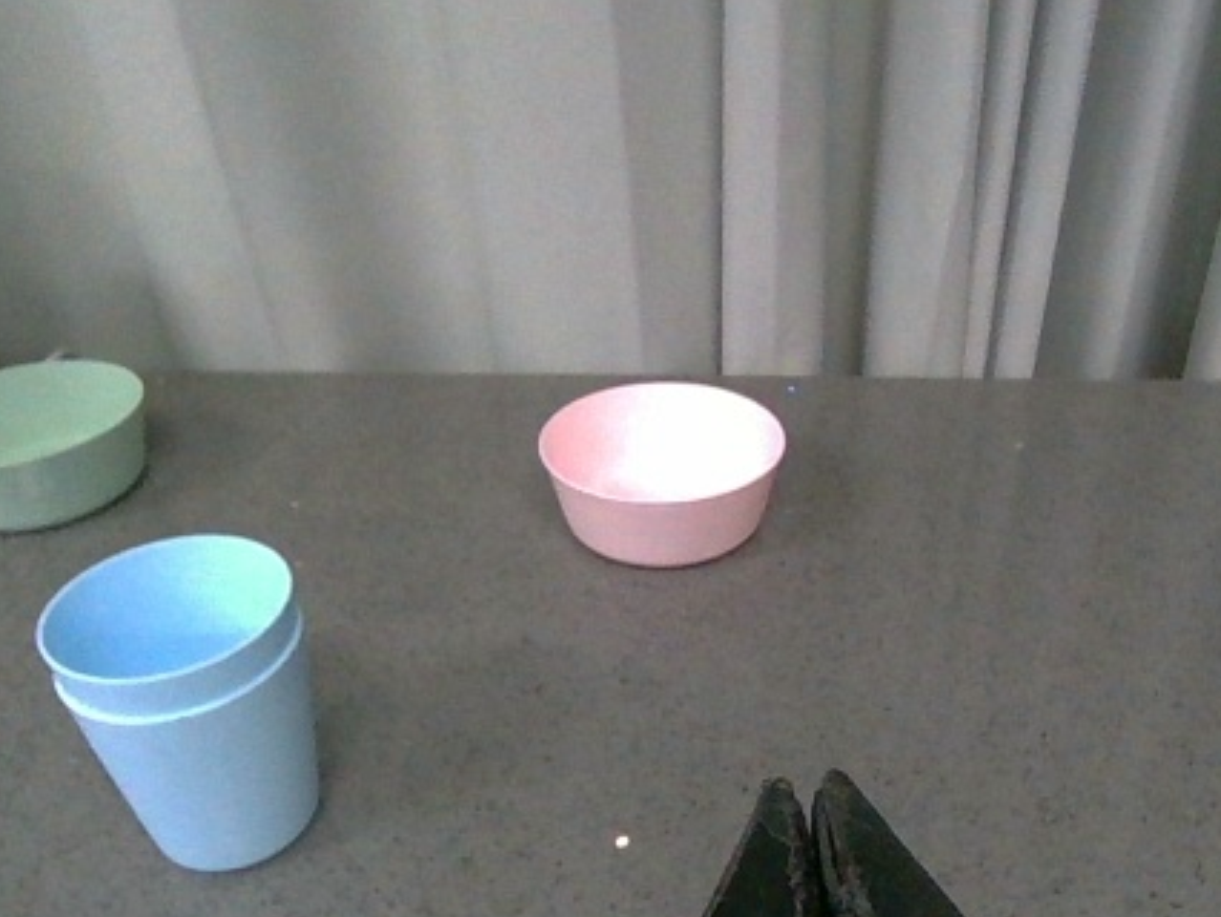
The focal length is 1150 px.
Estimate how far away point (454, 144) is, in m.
0.66
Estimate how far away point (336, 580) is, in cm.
54.7
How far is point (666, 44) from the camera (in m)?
0.62
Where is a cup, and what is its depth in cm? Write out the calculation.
Position in the image: (173, 643)
Edges: (148, 547), (229, 869)
Size in pixels = sqrt((229 - 148)**2 + (869 - 547)**2) = 332 px
True size ~ 11.4 cm
Depth = focal length * true size / size in pixels = 1150 * 11.4 / 332 = 39.5 cm
